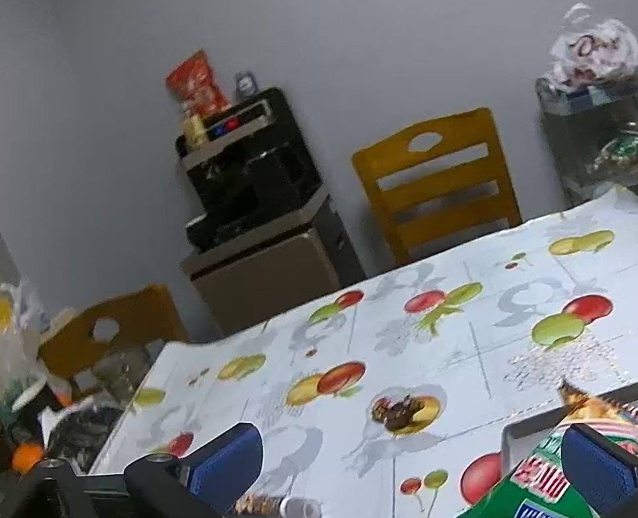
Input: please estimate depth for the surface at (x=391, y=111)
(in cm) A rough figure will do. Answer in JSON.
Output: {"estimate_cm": 151}
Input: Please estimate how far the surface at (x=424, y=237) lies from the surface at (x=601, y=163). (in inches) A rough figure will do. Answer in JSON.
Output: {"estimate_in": 23}
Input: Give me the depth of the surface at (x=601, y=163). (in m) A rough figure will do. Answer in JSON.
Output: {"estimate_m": 1.28}
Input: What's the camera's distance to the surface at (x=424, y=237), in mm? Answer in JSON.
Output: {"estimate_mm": 1442}
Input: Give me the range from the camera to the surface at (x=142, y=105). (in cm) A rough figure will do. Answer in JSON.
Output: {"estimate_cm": 166}
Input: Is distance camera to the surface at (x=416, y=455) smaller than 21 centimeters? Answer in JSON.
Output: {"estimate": false}
